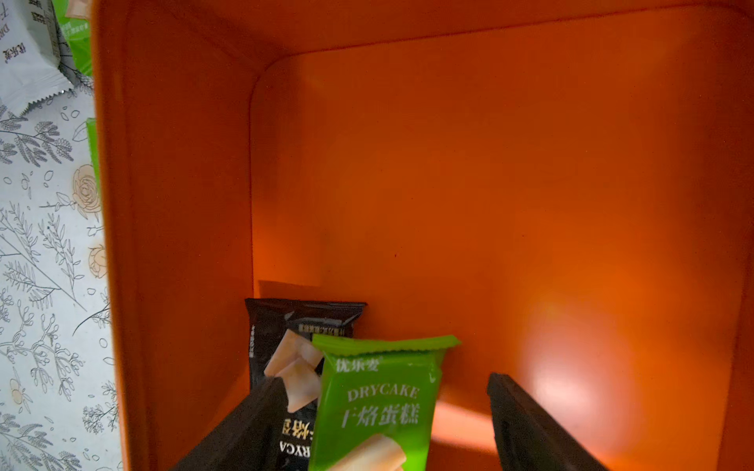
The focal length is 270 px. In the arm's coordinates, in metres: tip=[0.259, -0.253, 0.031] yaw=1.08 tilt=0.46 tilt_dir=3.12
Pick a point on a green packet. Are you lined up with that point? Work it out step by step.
Green packet: at (379, 399)
Going straight down, the gripper lands at: (381, 386)
Gap right in the image ≈ 0.000 m
Gap up in the image ≈ -0.002 m
Image right, in the arm's axes = (cos(yaw), sin(yaw)) = (cos(1.08), sin(1.08)) = (0.471, 0.882)
Image up, in the arm's axes = (-sin(yaw), cos(yaw)) = (-0.882, 0.471)
Move = gap right × image right + gap up × image up = 0.000 × (0.471, 0.882) + (-0.002) × (-0.882, 0.471) = (0.002, -0.001) m
Target = tip + move = (0.259, -0.253) + (0.002, -0.001) = (0.261, -0.254) m
Distance to move = √(0.002² + (-0.001)²) = 0.002 m
Lined up (within 0.02 m)? 0.002 < 0.02, so yes
